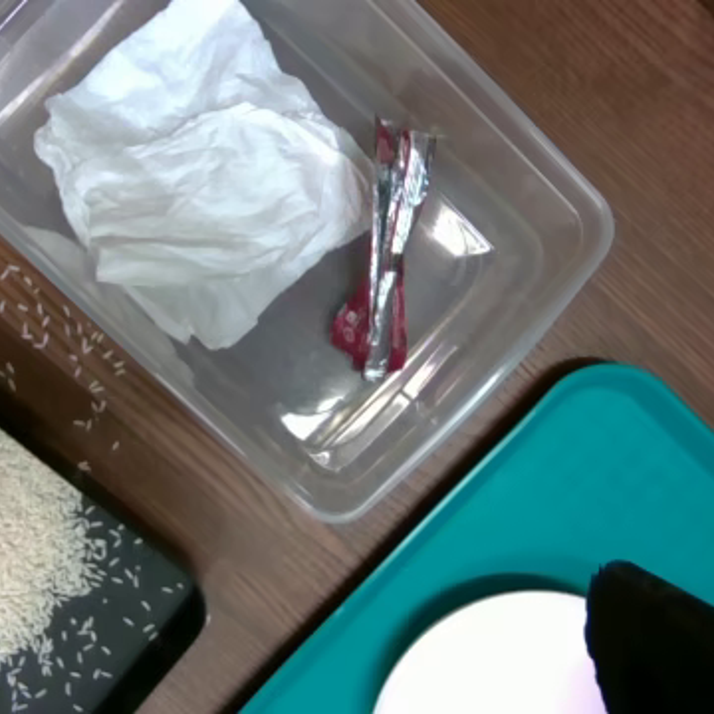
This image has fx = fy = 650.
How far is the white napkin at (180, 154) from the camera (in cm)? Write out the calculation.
Actual size ~ 15.7 cm
Edge pixels: (102, 59), (288, 286)
Apparent size = sqrt((288 - 102)**2 + (286 - 59)**2) = 293 px
Depth = focal length * actual size / apparent size = 650 * 15.7 / 293 = 34.8 cm
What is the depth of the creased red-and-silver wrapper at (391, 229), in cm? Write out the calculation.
Actual size ~ 12.6 cm
Edge pixels: (362, 374), (411, 131)
Apparent size = sqrt((411 - 362)**2 + (374 - 131)**2) = 248 px
Depth = focal length * actual size / apparent size = 650 * 12.6 / 248 = 33.0 cm
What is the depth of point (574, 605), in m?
0.383
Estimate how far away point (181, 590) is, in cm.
37.1
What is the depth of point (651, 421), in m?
0.383
